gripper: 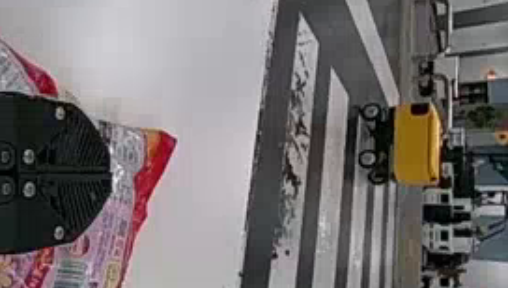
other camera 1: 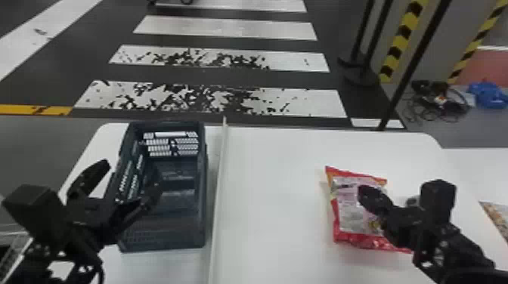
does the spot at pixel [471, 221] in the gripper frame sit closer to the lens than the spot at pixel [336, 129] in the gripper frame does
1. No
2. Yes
1
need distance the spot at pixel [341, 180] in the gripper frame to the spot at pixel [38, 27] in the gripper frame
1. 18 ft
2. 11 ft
2
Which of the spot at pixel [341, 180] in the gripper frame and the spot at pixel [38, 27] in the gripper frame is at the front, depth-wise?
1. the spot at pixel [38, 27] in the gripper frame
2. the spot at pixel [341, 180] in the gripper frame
1
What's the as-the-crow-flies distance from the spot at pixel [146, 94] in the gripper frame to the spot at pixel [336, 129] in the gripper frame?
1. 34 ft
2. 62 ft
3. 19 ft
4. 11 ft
4
